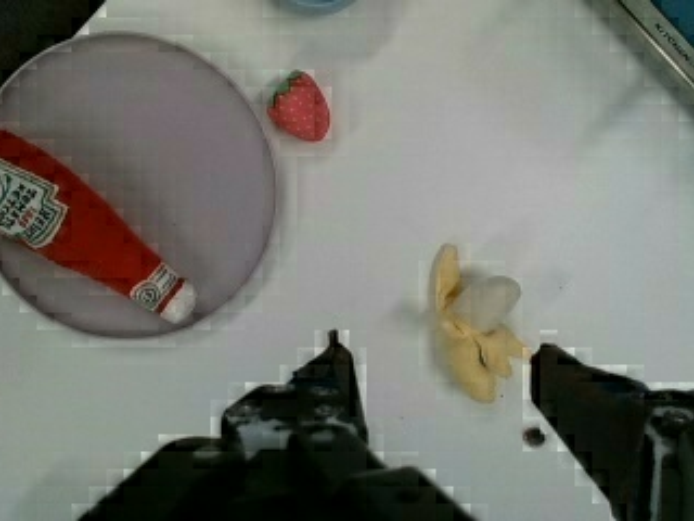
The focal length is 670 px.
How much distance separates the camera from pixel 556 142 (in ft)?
1.840

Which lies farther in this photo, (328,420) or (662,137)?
(662,137)

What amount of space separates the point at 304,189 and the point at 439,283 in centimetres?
13.5

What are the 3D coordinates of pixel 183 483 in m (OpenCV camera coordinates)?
(-0.024, 0.032, 0.096)

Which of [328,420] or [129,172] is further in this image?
[129,172]

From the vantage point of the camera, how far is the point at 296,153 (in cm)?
54.9

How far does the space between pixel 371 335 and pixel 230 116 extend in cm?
21.3

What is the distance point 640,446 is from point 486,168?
445 millimetres

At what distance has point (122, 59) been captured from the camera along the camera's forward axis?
20.66 inches

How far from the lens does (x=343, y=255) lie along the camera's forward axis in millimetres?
552

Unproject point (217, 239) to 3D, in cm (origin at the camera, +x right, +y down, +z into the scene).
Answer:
(-10.4, -1.7, 53.4)

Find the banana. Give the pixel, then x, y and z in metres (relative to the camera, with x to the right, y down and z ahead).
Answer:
(473, 331), at (0.102, 0.057, 0.544)

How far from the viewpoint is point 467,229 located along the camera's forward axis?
0.558m

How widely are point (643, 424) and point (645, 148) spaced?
0.488m

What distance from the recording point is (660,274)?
1.851ft

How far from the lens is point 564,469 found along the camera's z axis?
559mm

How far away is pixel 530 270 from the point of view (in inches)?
22.05
